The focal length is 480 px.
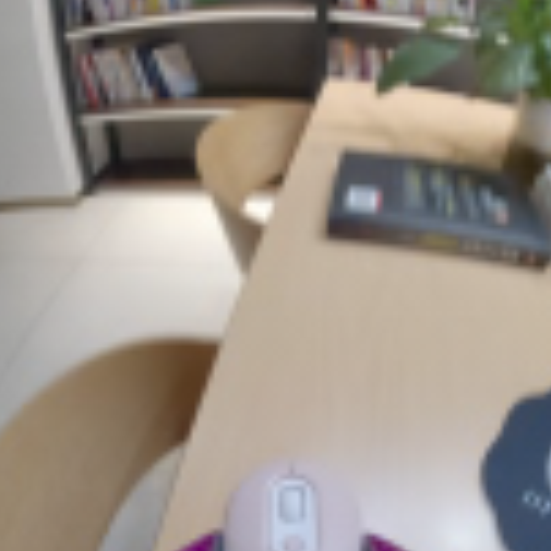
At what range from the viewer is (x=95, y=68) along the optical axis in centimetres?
193.9

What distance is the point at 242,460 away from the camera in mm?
302

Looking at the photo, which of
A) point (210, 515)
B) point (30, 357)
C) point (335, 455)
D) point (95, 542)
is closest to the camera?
point (210, 515)

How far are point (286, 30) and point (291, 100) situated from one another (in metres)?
0.342

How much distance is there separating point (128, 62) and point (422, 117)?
5.110ft

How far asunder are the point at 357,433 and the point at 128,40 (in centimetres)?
224.1

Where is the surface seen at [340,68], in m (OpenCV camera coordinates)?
(0.251, -0.836, 1.764)

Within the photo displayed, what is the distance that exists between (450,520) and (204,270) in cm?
156.6

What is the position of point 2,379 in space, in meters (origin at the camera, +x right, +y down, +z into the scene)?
(-0.913, 0.308, 1.379)

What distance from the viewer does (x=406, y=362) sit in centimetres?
36.9

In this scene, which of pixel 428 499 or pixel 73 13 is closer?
pixel 428 499

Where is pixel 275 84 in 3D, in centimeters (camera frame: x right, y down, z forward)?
(-0.3, -88.0, 206.2)

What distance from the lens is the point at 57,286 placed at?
5.692 feet

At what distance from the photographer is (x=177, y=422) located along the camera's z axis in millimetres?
490

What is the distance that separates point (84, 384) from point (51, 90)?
190.5 cm

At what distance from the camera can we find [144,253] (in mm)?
1876

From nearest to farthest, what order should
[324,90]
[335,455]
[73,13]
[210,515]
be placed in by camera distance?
1. [210,515]
2. [335,455]
3. [324,90]
4. [73,13]

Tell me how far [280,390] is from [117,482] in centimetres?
22.6

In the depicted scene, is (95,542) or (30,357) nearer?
(95,542)

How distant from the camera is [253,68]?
2.031 m

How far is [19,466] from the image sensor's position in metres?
0.341

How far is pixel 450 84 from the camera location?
1827mm

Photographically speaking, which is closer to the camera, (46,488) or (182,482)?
(182,482)
